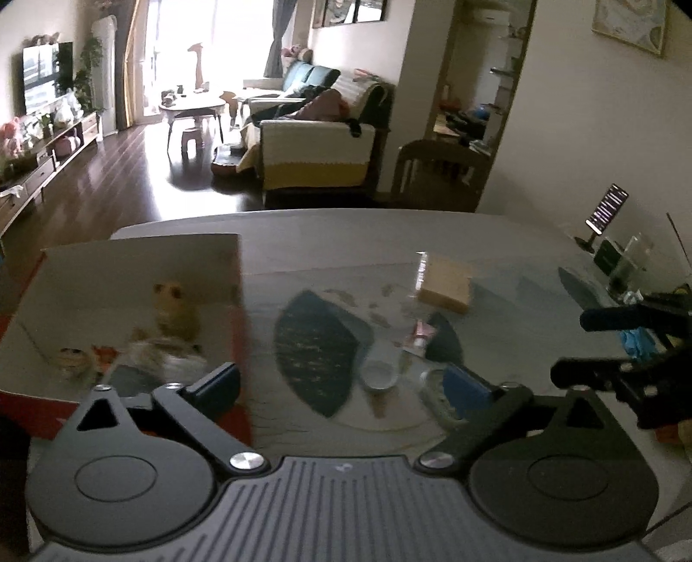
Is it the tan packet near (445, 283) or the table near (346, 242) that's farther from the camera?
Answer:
The table.
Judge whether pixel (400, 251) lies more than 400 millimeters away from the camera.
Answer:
Yes.
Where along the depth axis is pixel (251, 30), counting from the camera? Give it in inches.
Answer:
124.6 inches.
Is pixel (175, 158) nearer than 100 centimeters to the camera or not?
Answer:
No.
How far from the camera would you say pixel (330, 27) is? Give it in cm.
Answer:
262.9 centimeters.
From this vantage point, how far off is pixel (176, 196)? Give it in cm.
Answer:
210.2 centimeters.
